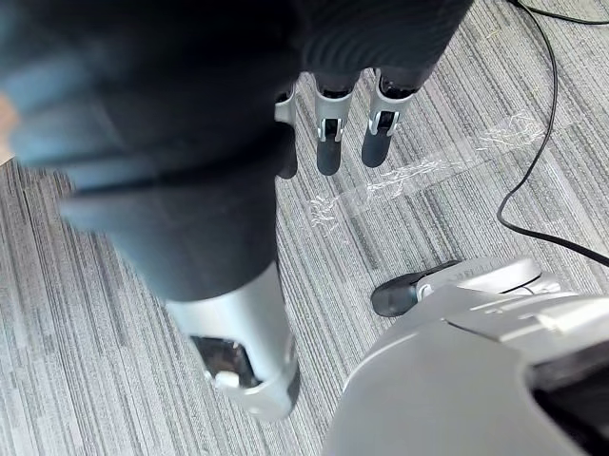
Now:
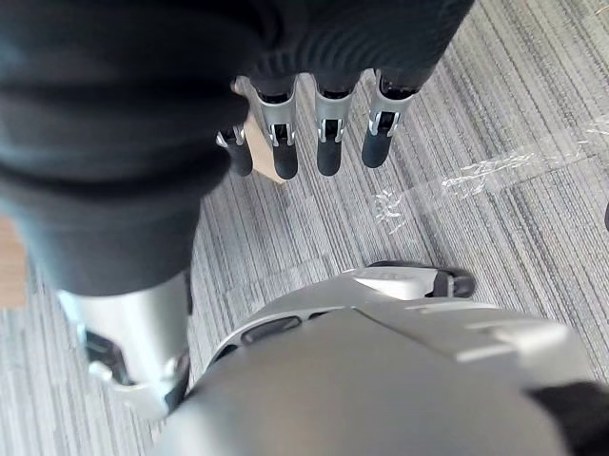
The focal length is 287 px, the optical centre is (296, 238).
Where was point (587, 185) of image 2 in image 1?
[485, 186]
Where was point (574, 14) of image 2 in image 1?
[469, 38]
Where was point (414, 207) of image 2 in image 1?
[345, 211]
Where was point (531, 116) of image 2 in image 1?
[437, 127]
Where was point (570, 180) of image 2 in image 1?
[471, 182]
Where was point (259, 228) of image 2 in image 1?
hidden
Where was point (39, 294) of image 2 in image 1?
out of view
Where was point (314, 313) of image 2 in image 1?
moved
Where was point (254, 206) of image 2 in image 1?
hidden
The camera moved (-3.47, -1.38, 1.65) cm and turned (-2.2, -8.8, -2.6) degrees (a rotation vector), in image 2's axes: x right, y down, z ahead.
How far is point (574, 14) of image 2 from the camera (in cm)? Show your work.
Match in image 1: (469, 38)
Lens distortion: too large to triangulate
Depth by eye ≈ 47.1 cm
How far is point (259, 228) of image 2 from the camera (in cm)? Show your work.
Match in image 1: hidden, so can't triangulate
Depth by eye ≈ 71.1 cm
